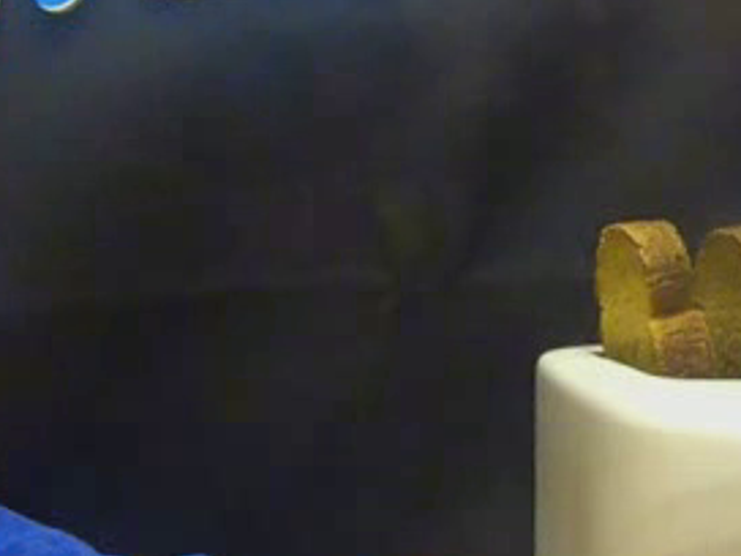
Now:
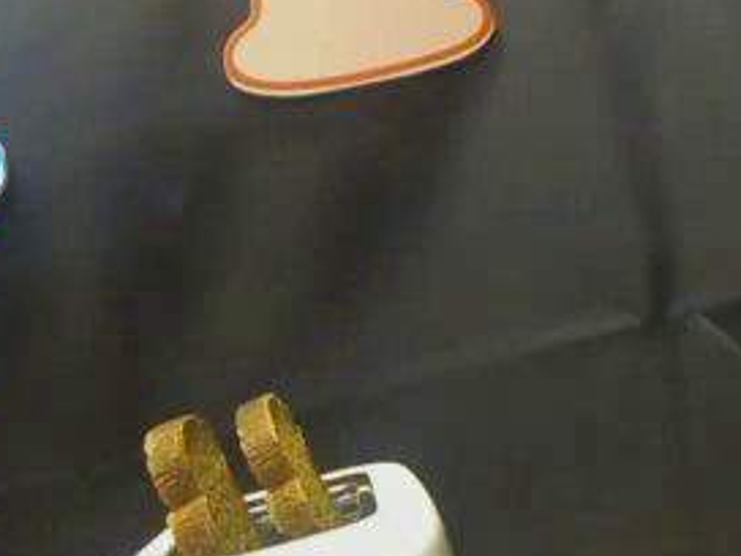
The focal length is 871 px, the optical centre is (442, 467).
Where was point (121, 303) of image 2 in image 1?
[512, 110]
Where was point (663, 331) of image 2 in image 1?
out of view
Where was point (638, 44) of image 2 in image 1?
out of view
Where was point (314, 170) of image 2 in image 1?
out of view
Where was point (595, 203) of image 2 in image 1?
out of view
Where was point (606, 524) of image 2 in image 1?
out of view
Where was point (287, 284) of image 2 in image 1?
[702, 141]
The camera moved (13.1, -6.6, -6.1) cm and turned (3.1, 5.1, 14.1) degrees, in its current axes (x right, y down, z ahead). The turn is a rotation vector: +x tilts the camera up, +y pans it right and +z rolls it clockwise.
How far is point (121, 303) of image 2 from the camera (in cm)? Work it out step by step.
In image 1: (512, 110)
Lens distortion: too large to triangulate
Estimated depth ~ 45.0 cm
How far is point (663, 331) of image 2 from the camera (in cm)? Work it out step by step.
In image 1: out of view, so can't triangulate
Estimated depth ~ 47.1 cm
